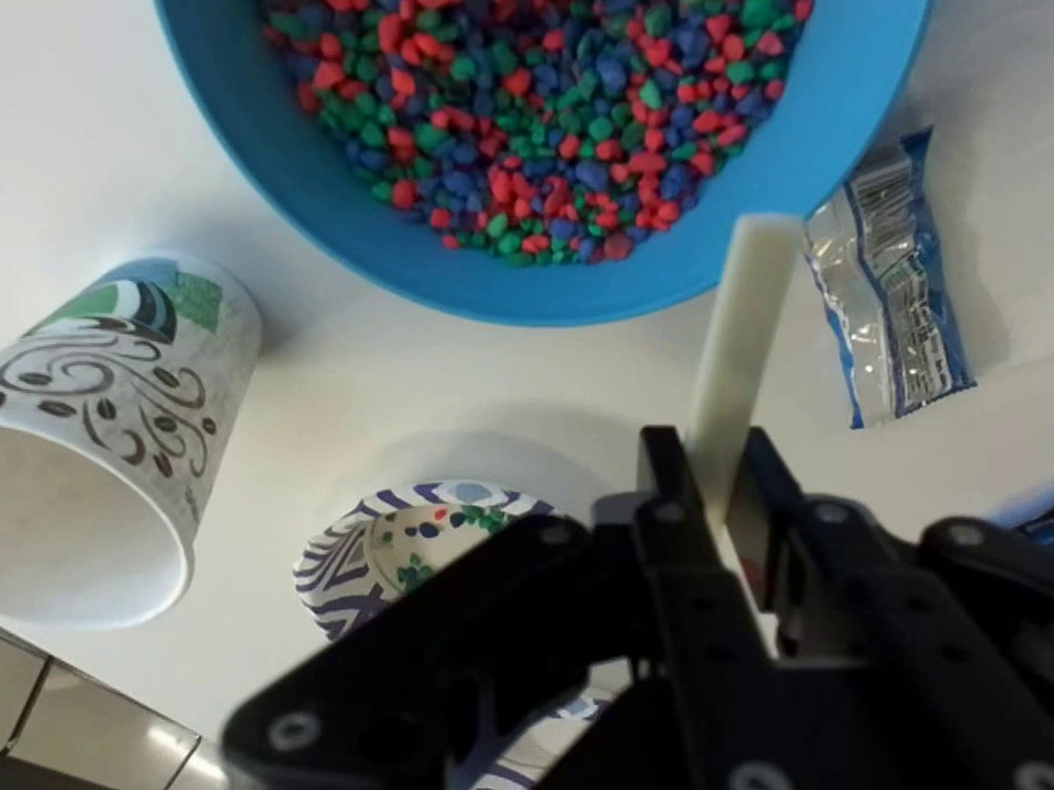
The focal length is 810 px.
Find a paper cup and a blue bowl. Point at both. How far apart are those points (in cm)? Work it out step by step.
Paper cup: at (33, 486), depth ≈ 27.1 cm
Blue bowl: at (862, 34), depth ≈ 19.9 cm
Offset in the image plane ≈ 27.8 cm
Depth offset = 27.1 − 19.9 = 7.2 cm
Distance = √(offset in the image plane² + depth offset²) = √(27.8² + 7.2²) = 28.7 cm
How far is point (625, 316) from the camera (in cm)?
23.5
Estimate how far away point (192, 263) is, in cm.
29.4
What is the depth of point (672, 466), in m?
0.148
